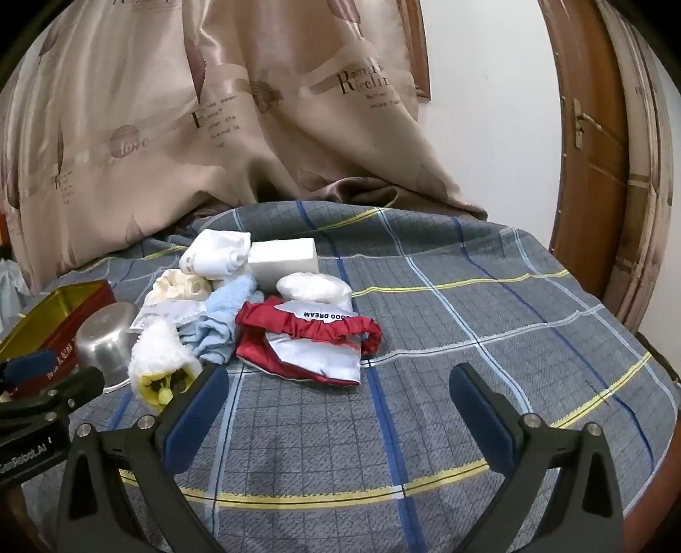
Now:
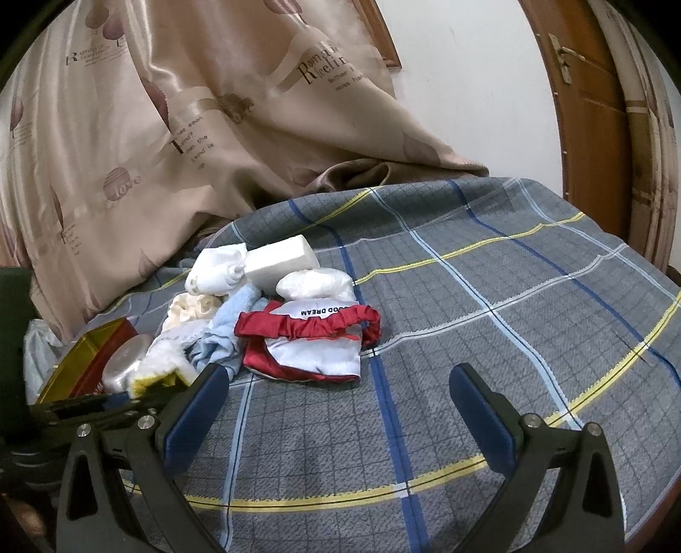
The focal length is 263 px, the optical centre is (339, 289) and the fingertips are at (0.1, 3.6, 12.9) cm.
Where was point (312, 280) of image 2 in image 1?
[318, 284]
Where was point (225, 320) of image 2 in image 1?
[223, 306]
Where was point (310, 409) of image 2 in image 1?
[307, 408]
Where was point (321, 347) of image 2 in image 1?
[325, 350]
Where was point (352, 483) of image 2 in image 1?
[351, 484]
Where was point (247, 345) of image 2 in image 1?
[242, 335]
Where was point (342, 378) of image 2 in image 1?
[343, 383]
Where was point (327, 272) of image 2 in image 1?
[331, 279]
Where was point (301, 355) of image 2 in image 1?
[305, 355]
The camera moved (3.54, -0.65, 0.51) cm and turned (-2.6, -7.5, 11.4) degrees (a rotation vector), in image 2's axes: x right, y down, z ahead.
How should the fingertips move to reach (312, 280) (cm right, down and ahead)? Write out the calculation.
Match in image 1: (318, 284)
Lens distortion: small
With the camera's turn undone = (318, 284) rotated by (2.6, 7.5, -11.4) degrees = (350, 273)
Disparity in x = 350 - 312 = 38 px
Pixels from centre = 350 - 339 = 11 px
Depth = (focal length * move right - pixels from centre * move ahead) / disparity = (263 * 3.54 - 11 * 0.51) / 38 = (931.02 - 5.61) / 38 = 925.41 / 38 = 24.4 cm
Right of the camera = (x - centre x) * depth / focal length = (312 - 339) * 24.4 / 263 = -2.5 cm
Down from the camera = (y - centre y) * depth / focal length = (280 - 289) * 24.4 / 263 = -0.8 cm
Offset = (right, down, depth) - fingertips = (-2.5, -0.8, 24.4) - (0.1, 3.6, 12.9) = (-2.6, -4.4, 11.5) cm
Is that point where the fingertips would close? no
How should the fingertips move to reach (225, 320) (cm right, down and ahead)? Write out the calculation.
Match in image 1: (223, 306)
Lens distortion: small
With the camera's turn undone = (223, 306) rotated by (2.6, 7.5, -11.4) degrees = (266, 312)
Disparity in x = 266 - 225 = 41 px
Pixels from centre = 266 - 339 = -73 px
Depth = (focal length * move right - pixels from centre * move ahead) / disparity = (263 * 3.54 - (-73) * 0.51) / 41 = (931.02 - (-37.23)) / 41 = 968.25 / 41 = 23.6 cm
Right of the camera: about -11.0 cm
Down from the camera: about 3.0 cm
Offset = (right, down, depth) - fingertips = (-11.0, 3.0, 23.6) - (0.1, 3.6, 12.9) = (-11.1, -0.6, 10.7) cm
Is that point where the fingertips would close? no
